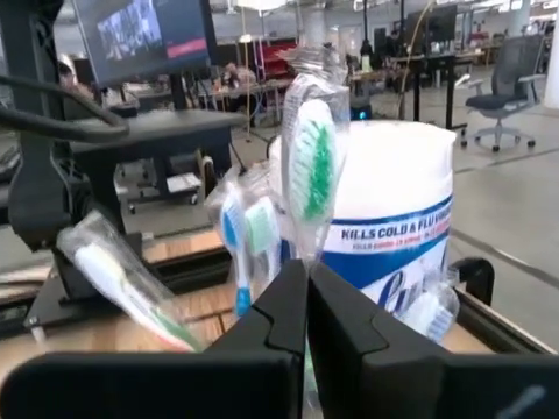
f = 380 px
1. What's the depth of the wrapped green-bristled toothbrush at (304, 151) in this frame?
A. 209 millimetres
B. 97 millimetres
B
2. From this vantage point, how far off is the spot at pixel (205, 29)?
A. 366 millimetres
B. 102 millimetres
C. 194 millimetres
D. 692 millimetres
D
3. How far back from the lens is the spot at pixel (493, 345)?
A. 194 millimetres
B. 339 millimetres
B
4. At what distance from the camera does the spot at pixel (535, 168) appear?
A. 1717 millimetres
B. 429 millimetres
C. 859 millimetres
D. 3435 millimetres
D
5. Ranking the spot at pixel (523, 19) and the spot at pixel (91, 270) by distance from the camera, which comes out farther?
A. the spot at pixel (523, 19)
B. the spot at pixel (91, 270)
A
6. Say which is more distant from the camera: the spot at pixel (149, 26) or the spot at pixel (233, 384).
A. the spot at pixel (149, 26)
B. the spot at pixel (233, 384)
A
